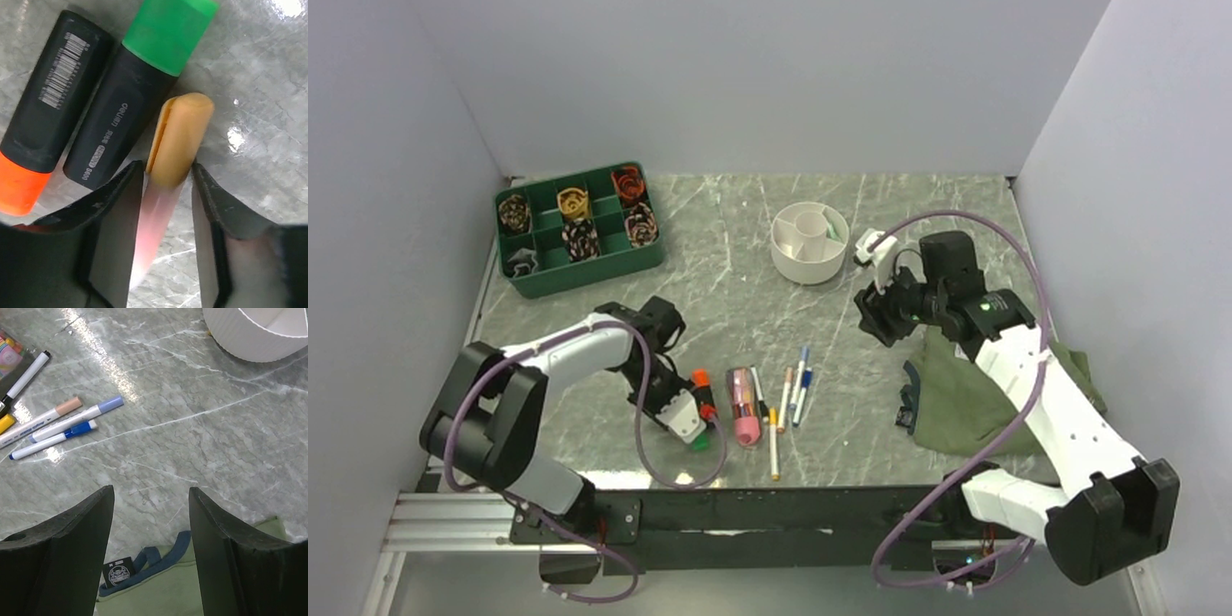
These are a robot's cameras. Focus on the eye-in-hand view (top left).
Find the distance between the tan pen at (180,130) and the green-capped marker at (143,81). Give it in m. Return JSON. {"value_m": 0.025}
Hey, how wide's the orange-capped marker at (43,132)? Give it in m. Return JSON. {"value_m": 0.026}
